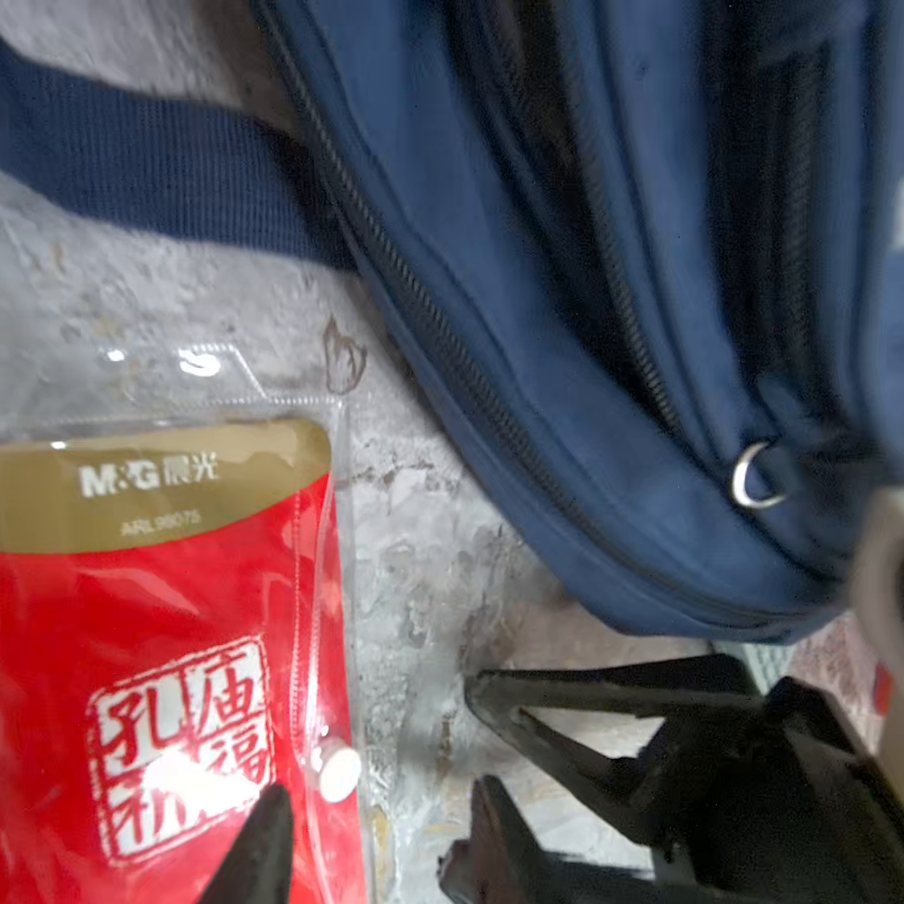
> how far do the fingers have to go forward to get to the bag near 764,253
about 37 mm
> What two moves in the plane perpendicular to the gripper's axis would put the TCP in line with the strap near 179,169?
left 39 mm and up 94 mm
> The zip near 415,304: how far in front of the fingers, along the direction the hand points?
about 44 mm
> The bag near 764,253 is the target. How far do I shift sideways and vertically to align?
right 66 mm and up 81 mm
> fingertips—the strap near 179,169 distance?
about 120 mm
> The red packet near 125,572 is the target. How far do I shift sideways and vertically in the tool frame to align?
left 48 mm and up 29 mm
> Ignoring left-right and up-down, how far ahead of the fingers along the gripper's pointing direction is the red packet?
about 26 mm
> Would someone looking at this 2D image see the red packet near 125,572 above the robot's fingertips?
yes
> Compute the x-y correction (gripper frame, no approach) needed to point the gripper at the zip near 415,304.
right 8 mm and up 72 mm
